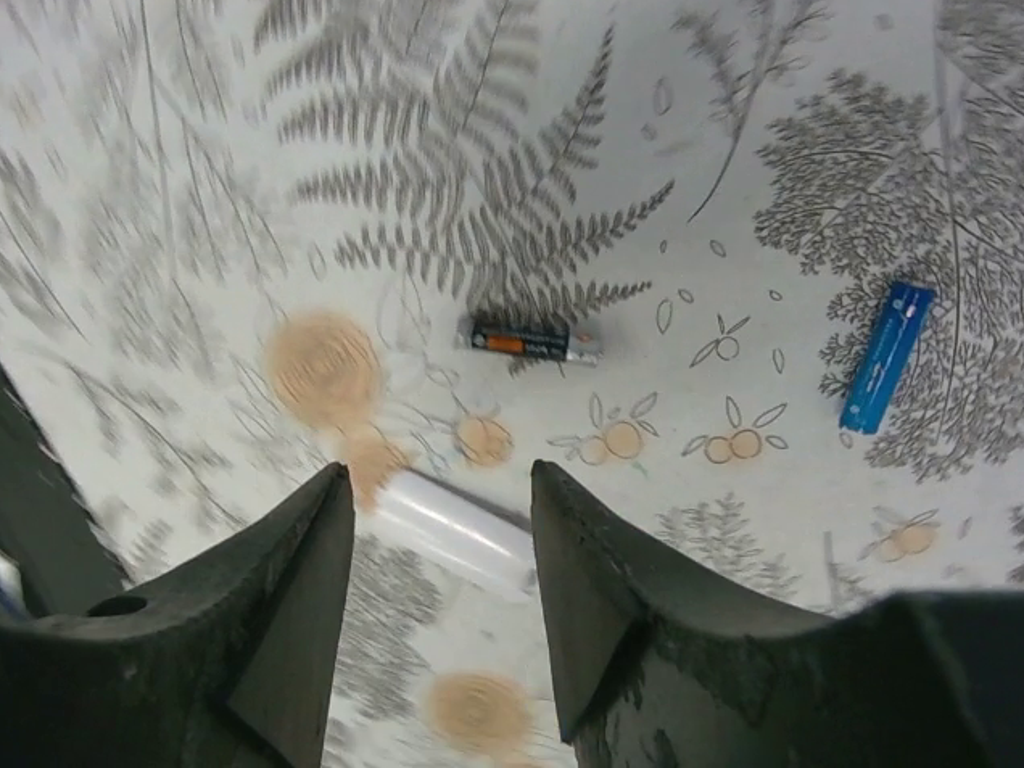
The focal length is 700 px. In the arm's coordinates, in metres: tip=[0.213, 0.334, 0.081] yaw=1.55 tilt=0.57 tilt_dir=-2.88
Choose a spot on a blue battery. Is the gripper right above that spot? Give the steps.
Blue battery: pixel (896, 332)
Going straight down, the gripper lands at: (485, 371)
Error right in the picture ≈ 0.113 m
Error up in the picture ≈ 0.019 m
Picture right, in the arm's axes = (cos(yaw), sin(yaw)) = (cos(1.55), sin(1.55)) = (0.021, 1.000)
Picture up, in the arm's axes = (-sin(yaw), cos(yaw)) = (-1.000, 0.021)
Move = error right × picture right + error up × picture up = 0.113 × (0.021, 1.000) + 0.019 × (-1.000, 0.021) = (-0.017, 0.113) m
New position = tip + move = (0.213, 0.334) + (-0.017, 0.113) = (0.196, 0.447) m
Length of the move = √((-0.017)² + 0.113²) = 0.114 m
Lined up (within 0.02 m)? 0.114 ≥ 0.02, so no
